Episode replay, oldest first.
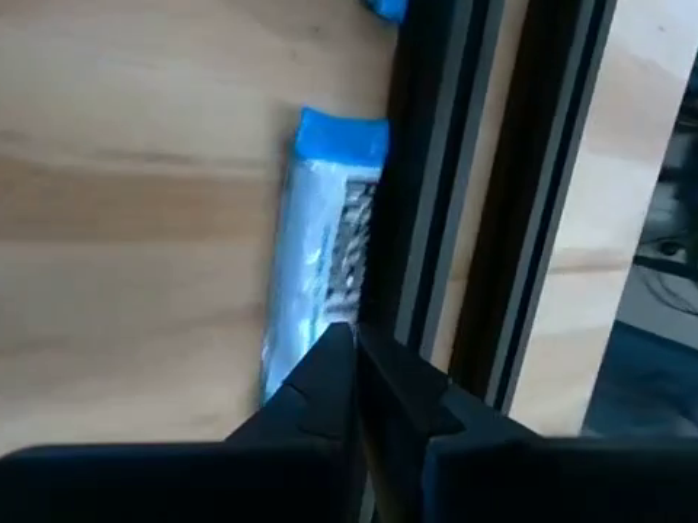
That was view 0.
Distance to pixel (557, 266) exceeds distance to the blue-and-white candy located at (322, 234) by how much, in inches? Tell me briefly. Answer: by 3.2 in
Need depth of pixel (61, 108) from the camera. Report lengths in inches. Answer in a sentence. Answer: I'd estimate 3.8 in.
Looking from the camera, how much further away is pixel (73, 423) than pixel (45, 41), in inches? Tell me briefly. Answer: Around 1.0 in deeper.
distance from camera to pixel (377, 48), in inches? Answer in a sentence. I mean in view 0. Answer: It's roughly 5.5 in from the lens.
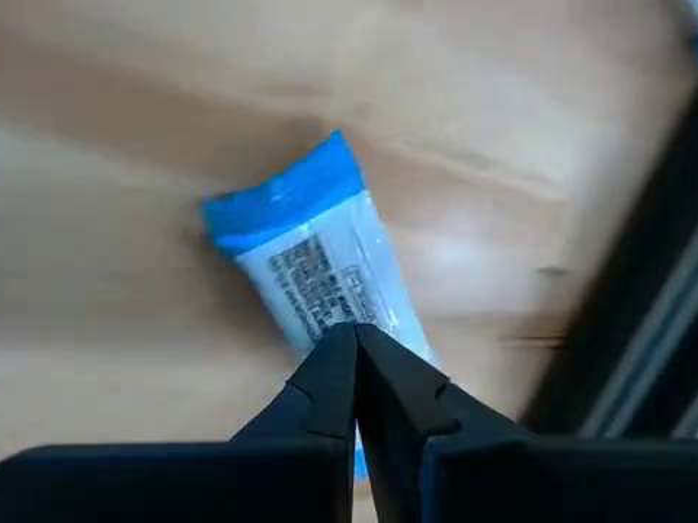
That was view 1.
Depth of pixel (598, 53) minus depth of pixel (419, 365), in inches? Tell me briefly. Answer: Around 1.6 in deeper.
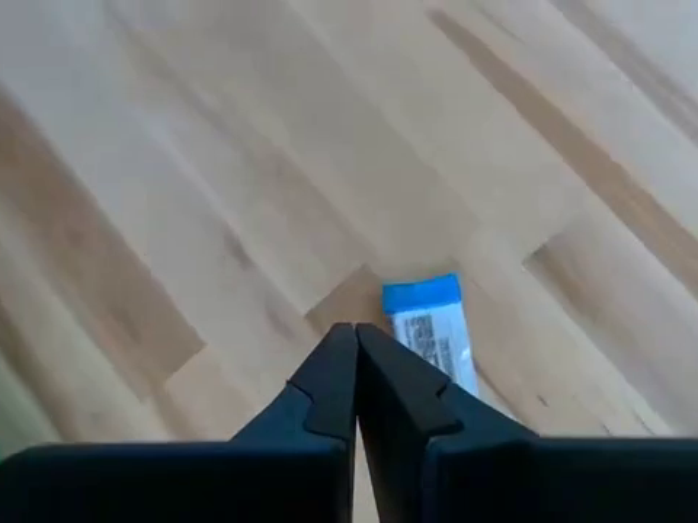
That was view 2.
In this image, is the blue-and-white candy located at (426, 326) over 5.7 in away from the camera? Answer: yes
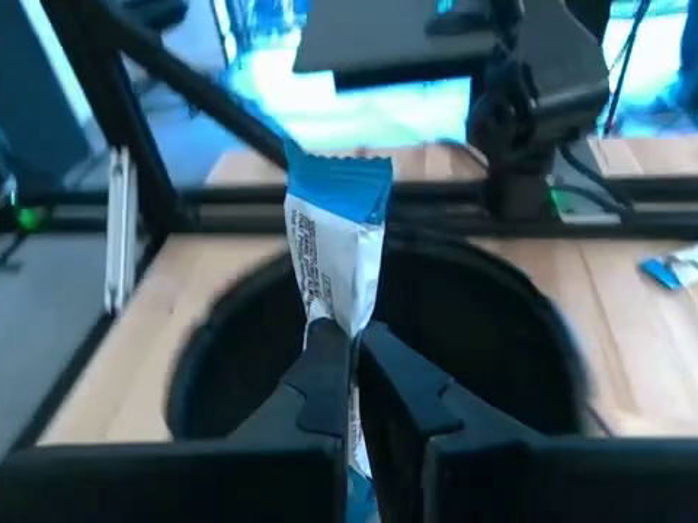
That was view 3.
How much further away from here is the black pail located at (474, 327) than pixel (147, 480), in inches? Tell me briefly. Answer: About 9.0 in.
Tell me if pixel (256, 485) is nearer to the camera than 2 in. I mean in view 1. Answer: yes
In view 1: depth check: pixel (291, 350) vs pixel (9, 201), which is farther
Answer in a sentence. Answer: The more distant is pixel (291, 350).
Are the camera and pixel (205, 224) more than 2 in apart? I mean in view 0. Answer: yes
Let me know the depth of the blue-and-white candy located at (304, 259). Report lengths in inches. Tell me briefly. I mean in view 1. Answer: Approximately 4.0 in.
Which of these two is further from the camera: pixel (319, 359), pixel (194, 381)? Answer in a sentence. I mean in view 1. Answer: Pixel (194, 381) is further.
